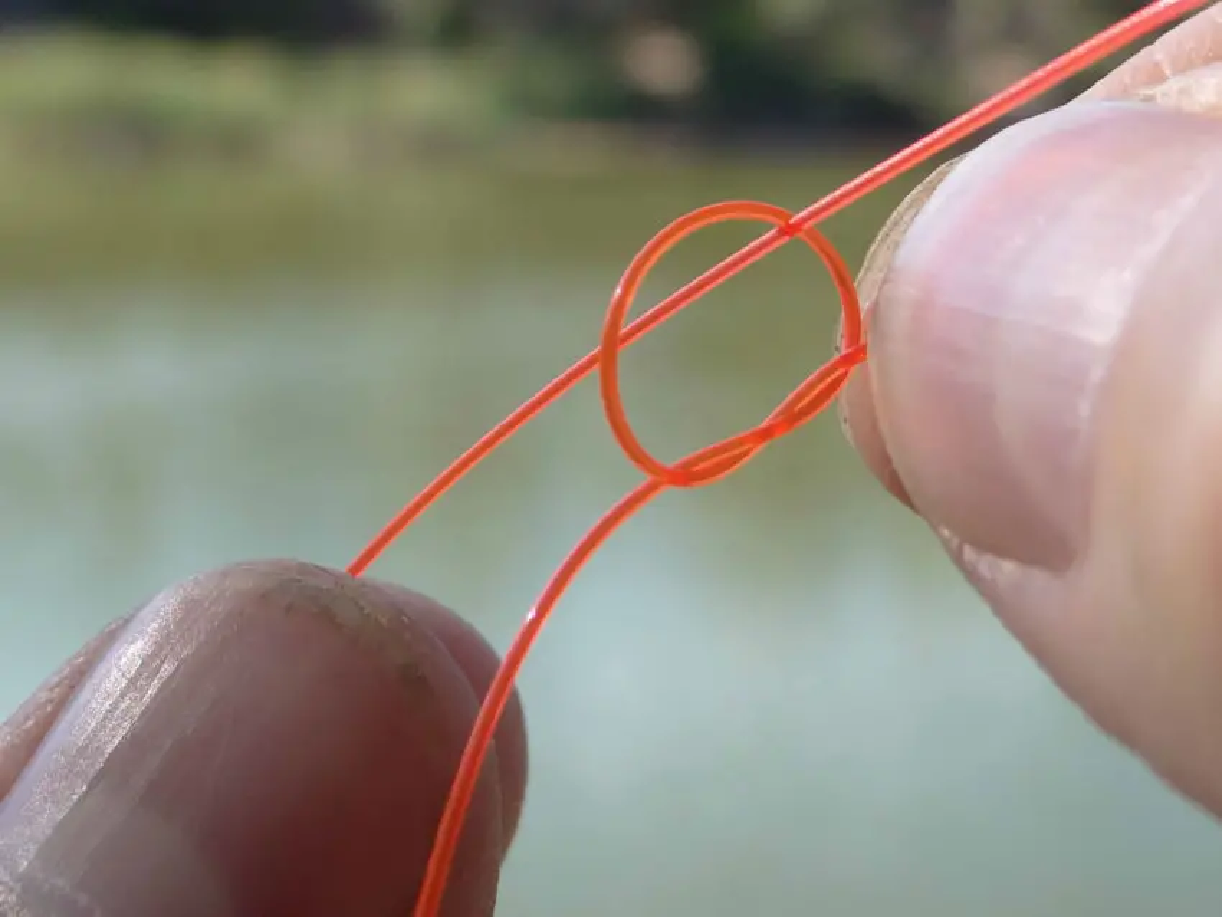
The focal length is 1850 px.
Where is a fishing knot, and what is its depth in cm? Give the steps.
Position in the image: (788, 408)
Endpoints: (653, 477), (797, 227)
Size in pixels = √((797 - 653)² + (477 - 227)²) = 289 px
True size ≈ 1.2 cm
Depth = focal length · true size / size in pixels = 1850 · 1.2 / 289 = 7.7 cm
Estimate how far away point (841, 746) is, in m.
0.11
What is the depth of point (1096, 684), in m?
0.07
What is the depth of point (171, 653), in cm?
7.5
